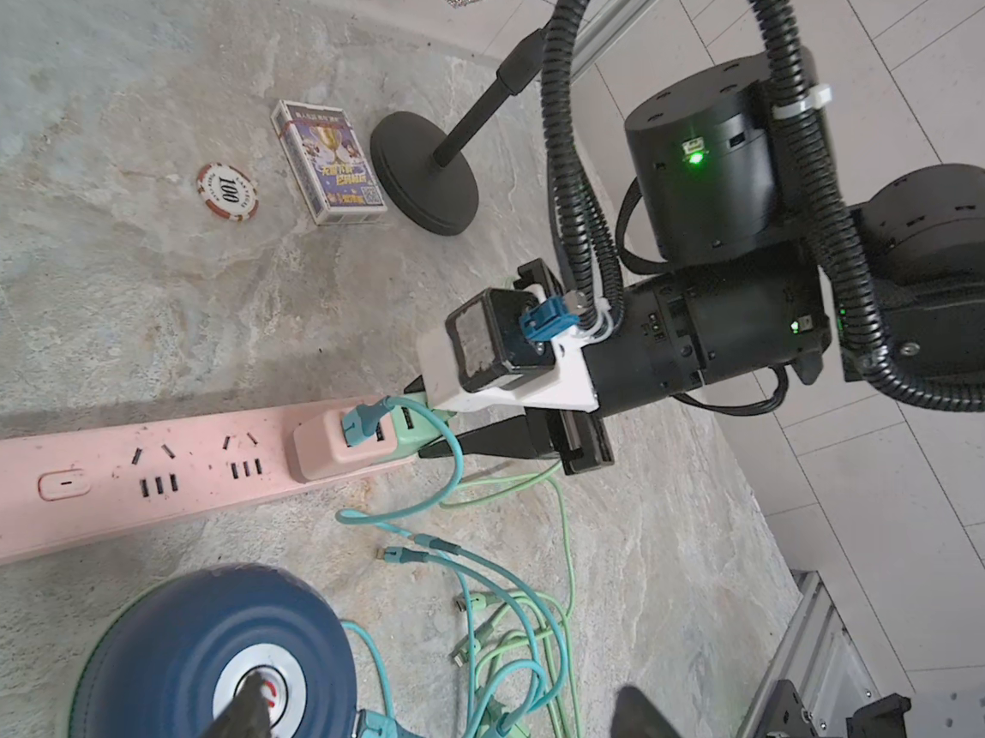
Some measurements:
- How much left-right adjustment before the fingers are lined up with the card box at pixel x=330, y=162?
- About 8.3 cm to the left, I think.
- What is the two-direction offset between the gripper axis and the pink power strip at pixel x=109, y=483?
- In the gripper's own frame, pointing the fingers straight at the pink power strip at pixel x=109, y=483 calls for a shift of 14.3 cm to the left and 6.0 cm down.
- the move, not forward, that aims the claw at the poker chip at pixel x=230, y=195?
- 13.8 cm to the left and 1.9 cm up, roughly.
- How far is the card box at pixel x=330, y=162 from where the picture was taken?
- 42.3 cm.
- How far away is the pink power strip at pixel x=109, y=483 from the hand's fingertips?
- I'd put it at 20.8 cm.
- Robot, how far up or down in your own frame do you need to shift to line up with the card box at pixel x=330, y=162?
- I'd say 3.0 cm up.
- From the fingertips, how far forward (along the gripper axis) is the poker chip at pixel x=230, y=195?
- That'd be 32.2 cm.
